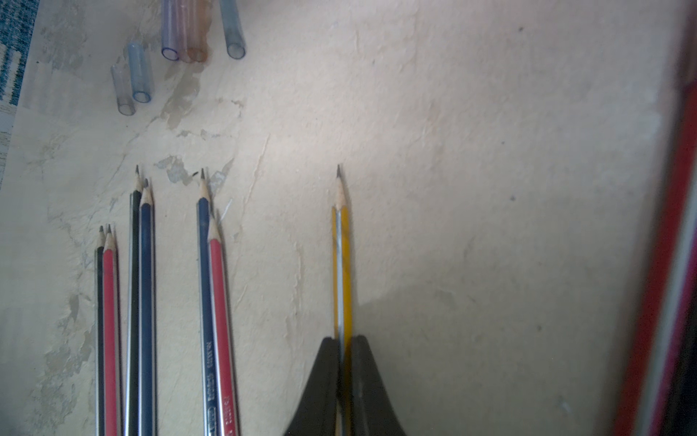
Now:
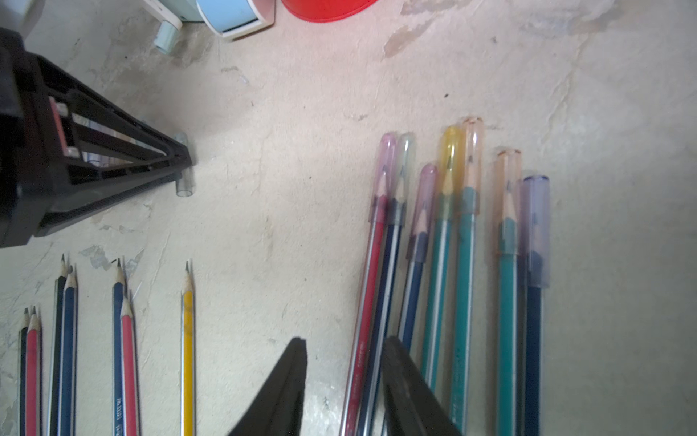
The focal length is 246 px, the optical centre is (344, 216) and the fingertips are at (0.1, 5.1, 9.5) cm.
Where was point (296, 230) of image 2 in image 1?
[491, 118]
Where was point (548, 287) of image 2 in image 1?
out of view
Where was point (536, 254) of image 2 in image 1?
out of view
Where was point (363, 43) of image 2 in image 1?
out of view
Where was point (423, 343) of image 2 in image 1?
out of view
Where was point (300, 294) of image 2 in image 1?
[502, 222]
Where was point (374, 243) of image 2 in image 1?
out of view
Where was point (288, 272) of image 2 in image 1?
[476, 186]
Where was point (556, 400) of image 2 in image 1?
out of view
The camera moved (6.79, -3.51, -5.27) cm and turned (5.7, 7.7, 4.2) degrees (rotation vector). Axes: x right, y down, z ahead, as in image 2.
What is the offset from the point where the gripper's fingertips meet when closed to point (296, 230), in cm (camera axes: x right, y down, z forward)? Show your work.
Match in image 1: (491, 118)
Lens distortion: small
Corrected for the turn = (491, 118) rotated by (-5.7, -7.7, -4.2) degrees = (439, 142)
Disparity in x = 439 - 296 = 143 px
Pixels from centre = 439 - 344 = 95 px
Depth = (focal length * move right - pixels from centre * move ahead) / disparity = (246 * 6.79 - 95 * (-5.27)) / 143 = (1670.34 - (-500.65)) / 143 = 2170.99 / 143 = 15.2 cm
Right of the camera = (x - centre x) * depth / focal length = (296 - 344) * 15.2 / 246 = -3.0 cm
Down from the camera = (y - centre y) * depth / focal length = (230 - 216) * 15.2 / 246 = 0.9 cm
Offset = (right, down, depth) - fingertips = (-3.0, 0.9, 15.2) - (0.1, 5.1, 9.5) = (-3.1, -4.2, 5.7) cm
Would closing now pinch that exact spot? no
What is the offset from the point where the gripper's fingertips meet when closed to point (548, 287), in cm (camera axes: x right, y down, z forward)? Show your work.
Match in image 1: out of view, so can't triangulate
Depth by eye ≈ 10.4 cm
Right of the camera ≈ 8.7 cm
Down from the camera ≈ 2.8 cm
Offset = (right, down, depth) - fingertips = (8.7, 2.8, 10.4) - (0.1, 5.1, 9.5) = (8.6, -2.3, 0.9) cm
Would closing now pinch that exact spot? no
